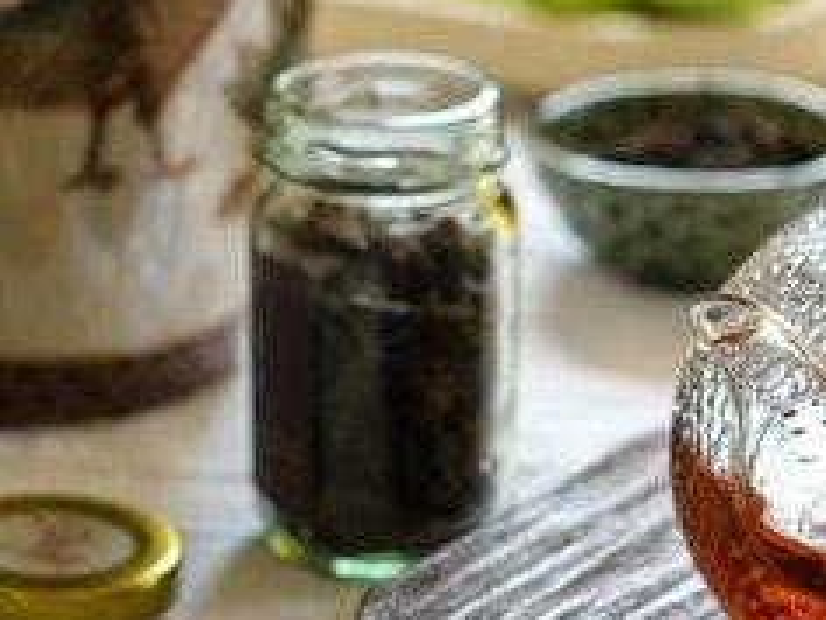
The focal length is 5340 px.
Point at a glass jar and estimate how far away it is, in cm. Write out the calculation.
Location: (379, 306)
Opposite edges: (372, 572), (393, 54)
Span in pixels = sqrt((393 - 372)^2 + (572 - 54)^2) = 518 px
Actual span ≈ 12.2 cm
Distance from the camera = focal length * actual span / span in pixels = 5340 * 12.2 / 518 = 125.8 cm
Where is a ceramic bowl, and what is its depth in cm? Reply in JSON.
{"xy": [687, 166], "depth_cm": 147.8}
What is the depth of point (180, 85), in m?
1.33
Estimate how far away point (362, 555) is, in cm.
126.2
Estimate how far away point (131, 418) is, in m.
1.36
